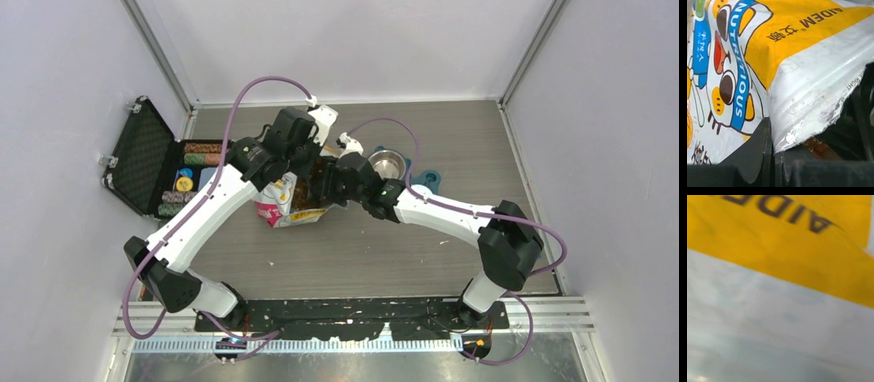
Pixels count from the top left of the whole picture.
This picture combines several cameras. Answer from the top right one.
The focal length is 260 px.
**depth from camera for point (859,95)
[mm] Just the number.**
136

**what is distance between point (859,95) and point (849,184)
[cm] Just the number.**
10.9

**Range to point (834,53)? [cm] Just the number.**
12.9

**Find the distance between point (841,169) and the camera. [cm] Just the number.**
3.4

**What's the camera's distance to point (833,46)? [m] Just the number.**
0.132

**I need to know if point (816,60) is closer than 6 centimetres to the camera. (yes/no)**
no

